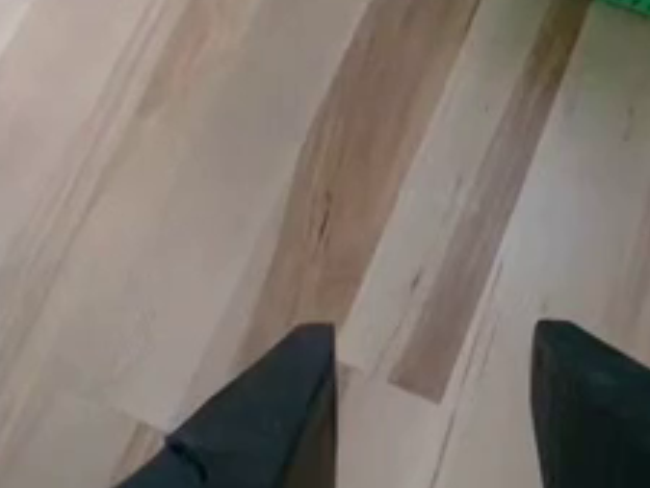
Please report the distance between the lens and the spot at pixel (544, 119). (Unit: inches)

15.2

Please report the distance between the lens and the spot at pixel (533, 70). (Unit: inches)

15.4

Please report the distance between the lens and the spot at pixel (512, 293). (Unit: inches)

14.3

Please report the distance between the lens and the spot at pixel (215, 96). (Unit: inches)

15.5

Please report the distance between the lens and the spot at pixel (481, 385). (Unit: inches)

13.9

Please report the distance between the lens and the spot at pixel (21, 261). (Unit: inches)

14.8

